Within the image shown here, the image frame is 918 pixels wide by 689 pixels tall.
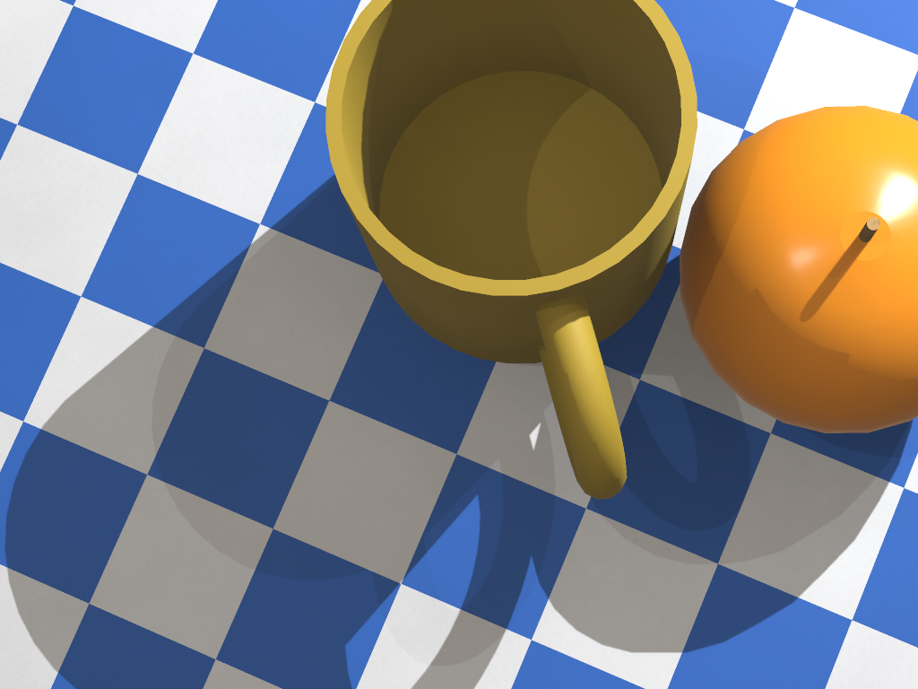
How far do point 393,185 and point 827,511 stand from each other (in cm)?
12.2

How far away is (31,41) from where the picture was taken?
459 millimetres

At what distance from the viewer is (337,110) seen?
0.371 metres

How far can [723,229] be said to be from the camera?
38.9 cm

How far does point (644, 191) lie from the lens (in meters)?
0.440

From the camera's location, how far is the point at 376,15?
0.373 m

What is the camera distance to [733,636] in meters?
0.426

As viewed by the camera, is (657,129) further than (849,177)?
Yes

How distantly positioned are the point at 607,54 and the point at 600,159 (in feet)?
0.111

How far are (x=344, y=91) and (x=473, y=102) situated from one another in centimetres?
7.8

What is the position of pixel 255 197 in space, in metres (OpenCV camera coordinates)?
(-0.047, -0.034, 0.449)

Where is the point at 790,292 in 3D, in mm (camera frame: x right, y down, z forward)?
(64, -10, 379)

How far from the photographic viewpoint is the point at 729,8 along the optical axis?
45.1cm

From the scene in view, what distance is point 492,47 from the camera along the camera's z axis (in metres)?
0.429

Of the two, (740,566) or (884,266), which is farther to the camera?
(740,566)

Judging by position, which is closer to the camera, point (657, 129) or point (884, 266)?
point (884, 266)

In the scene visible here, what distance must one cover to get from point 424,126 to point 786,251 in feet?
0.338
